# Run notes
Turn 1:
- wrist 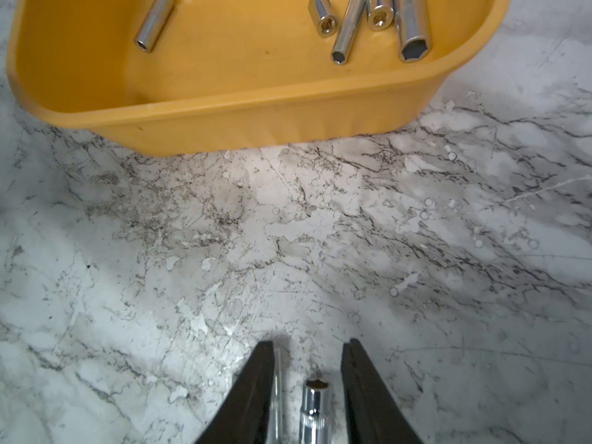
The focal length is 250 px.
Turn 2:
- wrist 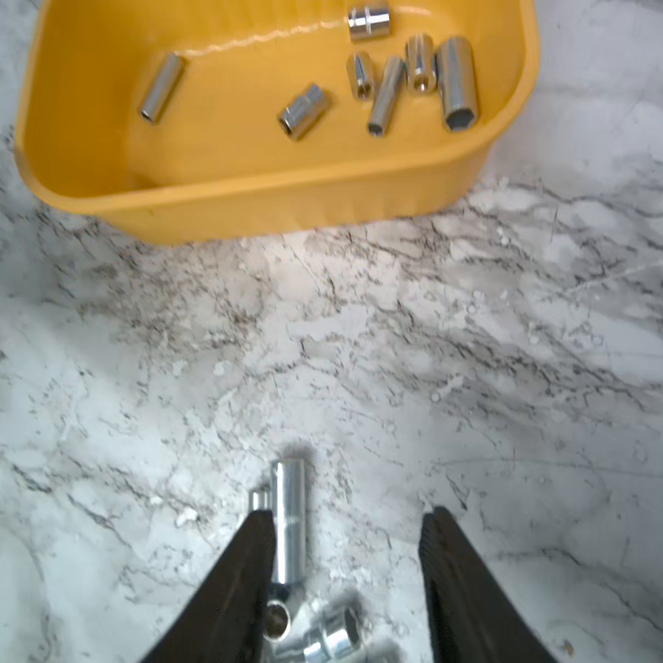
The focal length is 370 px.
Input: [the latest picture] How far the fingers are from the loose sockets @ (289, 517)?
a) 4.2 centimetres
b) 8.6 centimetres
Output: b
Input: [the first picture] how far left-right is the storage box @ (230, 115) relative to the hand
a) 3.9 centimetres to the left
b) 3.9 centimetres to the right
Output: a
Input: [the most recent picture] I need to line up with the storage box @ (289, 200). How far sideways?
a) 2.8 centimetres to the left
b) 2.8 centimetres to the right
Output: a
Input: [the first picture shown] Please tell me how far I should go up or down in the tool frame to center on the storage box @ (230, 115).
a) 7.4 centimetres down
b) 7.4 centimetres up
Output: b
